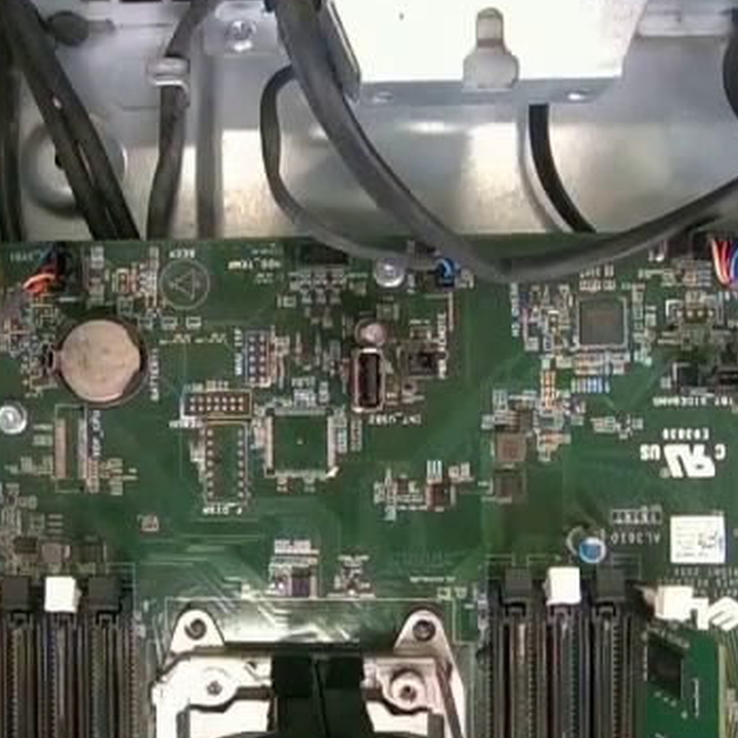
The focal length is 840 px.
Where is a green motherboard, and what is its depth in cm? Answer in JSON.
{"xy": [635, 474], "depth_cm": 20.3}
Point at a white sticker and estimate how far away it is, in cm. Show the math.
Pixel: (694, 533)
Endpoints: (671, 540), (724, 540)
Size in the image = 724 - 671 = 53 px
Physical size: about 1.3 cm
Depth = focal length * physical size / size in the image = 840 * 1.3 / 53 = 20.6 cm
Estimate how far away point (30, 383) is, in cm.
21.1
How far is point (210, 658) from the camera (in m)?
0.202
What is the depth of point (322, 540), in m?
0.206
